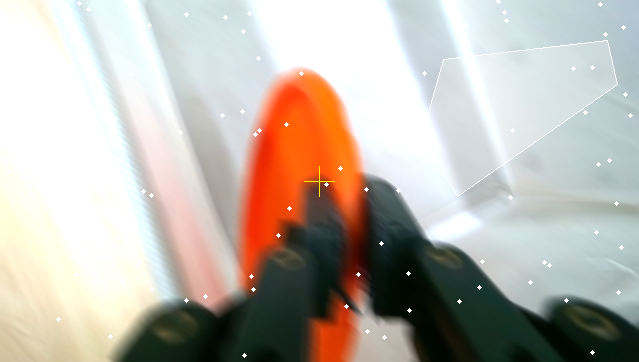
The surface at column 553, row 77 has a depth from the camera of 25.1 centimeters.
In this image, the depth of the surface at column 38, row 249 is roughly 23.7 centimeters.
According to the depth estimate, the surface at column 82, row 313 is 24.2 centimeters from the camera.
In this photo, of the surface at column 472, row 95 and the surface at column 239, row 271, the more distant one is the surface at column 472, row 95.
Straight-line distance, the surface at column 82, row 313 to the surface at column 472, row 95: 37.8 centimeters.
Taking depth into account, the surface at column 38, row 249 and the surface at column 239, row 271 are 14.4 centimeters apart.
